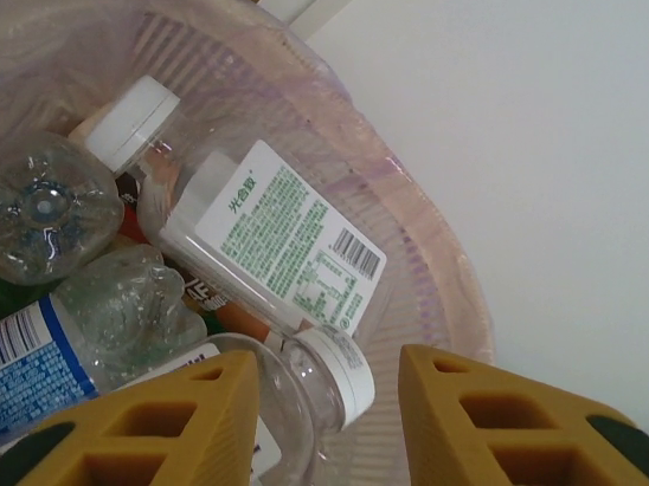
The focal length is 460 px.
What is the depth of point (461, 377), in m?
0.076
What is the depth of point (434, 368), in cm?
8.0
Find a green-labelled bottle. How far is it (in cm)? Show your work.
Position in the image: (290, 232)
Endpoints: (182, 265), (329, 150)
Span in the image = √((329 − 182)² + (265 − 150)²) = 187 px
Actual span ≈ 8.9 cm
Distance = focal length × actual span / span in the image = 460 × 8.9 / 187 = 21.9 cm
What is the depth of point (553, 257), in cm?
58.6
